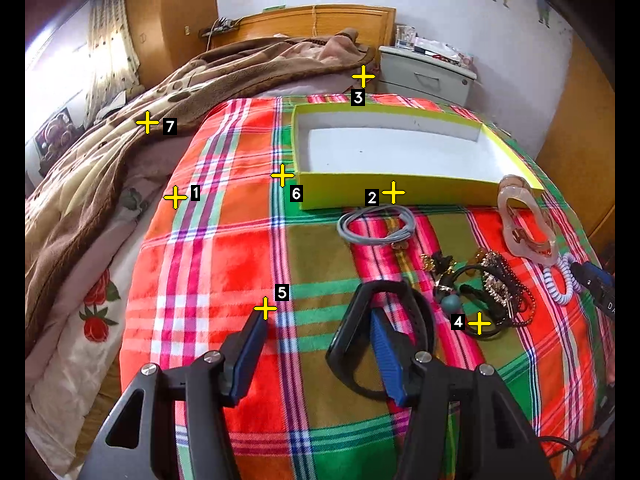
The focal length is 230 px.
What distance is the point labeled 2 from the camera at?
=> 15.8 cm.
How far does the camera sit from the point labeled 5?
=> 12.5 cm.
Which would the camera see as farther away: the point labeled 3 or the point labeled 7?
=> The point labeled 3.
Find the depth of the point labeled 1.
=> 18.1 cm.
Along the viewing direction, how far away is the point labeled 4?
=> 11.5 cm.
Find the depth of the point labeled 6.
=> 19.2 cm.
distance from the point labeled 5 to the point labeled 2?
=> 12.0 cm.
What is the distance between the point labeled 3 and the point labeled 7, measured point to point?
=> 80.7 cm.
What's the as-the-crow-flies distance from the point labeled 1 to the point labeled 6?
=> 10.6 cm.
